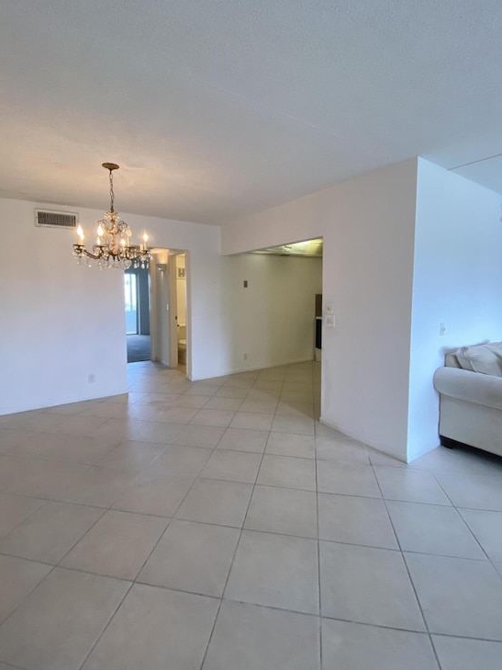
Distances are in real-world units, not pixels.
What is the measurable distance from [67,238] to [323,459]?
12.8 ft

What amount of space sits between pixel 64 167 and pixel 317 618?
11.3 feet

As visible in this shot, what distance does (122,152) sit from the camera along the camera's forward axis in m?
2.40

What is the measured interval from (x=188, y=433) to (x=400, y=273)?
2.50 m

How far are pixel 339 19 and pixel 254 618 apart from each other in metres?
2.48

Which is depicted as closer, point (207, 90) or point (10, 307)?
point (207, 90)

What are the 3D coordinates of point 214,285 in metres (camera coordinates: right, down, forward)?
(-0.61, -0.83, 5.45)

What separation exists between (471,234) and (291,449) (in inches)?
105

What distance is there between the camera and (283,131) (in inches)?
83.3

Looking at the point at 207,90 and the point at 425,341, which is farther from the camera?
the point at 425,341

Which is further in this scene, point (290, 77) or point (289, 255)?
point (289, 255)

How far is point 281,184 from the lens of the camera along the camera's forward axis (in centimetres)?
317

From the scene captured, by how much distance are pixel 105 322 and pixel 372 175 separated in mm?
3669

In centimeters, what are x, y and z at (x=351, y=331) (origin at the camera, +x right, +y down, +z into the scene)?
(96, -4, 323)

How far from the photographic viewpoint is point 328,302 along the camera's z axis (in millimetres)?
3433

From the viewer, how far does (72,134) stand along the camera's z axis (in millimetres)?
2131

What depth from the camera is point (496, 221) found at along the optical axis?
356cm

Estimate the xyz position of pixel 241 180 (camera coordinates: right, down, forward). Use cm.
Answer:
(-9, -146, 306)

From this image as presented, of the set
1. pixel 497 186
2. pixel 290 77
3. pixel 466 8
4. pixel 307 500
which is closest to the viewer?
pixel 466 8

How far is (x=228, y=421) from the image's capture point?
3752mm

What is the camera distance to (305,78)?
62.0 inches

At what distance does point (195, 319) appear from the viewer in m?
5.30

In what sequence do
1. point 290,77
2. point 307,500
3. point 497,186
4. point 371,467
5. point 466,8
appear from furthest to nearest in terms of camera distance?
point 497,186, point 371,467, point 307,500, point 290,77, point 466,8
